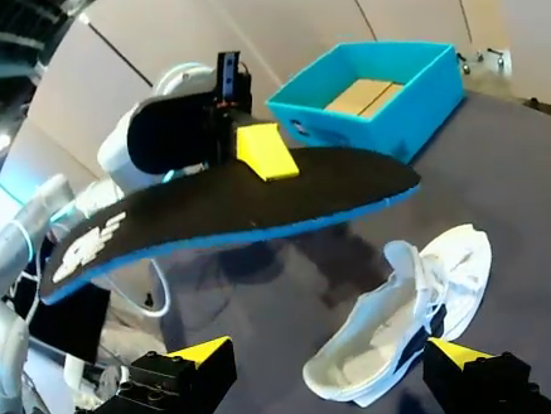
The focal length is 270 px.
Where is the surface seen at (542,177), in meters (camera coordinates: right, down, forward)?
(0.423, -0.073, 0.266)

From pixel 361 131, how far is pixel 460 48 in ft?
7.22

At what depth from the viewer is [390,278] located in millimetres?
257

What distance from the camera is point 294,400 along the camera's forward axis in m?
0.33

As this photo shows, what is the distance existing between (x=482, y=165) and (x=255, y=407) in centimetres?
58.0

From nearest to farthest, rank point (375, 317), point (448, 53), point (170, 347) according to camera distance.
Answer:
1. point (375, 317)
2. point (448, 53)
3. point (170, 347)

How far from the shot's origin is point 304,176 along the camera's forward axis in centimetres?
14.2

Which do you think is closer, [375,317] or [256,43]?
[375,317]

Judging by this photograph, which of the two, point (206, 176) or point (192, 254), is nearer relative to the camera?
point (206, 176)

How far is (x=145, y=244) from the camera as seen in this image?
10.3 cm

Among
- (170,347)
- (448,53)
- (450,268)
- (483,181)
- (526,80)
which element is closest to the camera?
(450,268)

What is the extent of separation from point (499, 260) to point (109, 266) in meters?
0.41

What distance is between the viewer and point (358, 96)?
676 millimetres

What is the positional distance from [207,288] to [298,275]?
262mm

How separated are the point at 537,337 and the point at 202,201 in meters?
0.38

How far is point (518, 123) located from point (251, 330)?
0.67 m

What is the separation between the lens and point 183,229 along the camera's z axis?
107 mm

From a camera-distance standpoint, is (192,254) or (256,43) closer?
(192,254)

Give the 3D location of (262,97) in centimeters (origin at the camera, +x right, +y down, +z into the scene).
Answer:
(-11.3, -75.4, 173.5)

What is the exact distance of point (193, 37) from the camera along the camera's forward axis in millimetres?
1329

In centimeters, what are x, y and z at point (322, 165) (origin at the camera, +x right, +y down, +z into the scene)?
(2.7, -2.5, 15.5)

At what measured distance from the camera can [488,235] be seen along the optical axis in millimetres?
290

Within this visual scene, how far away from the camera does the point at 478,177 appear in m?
0.35
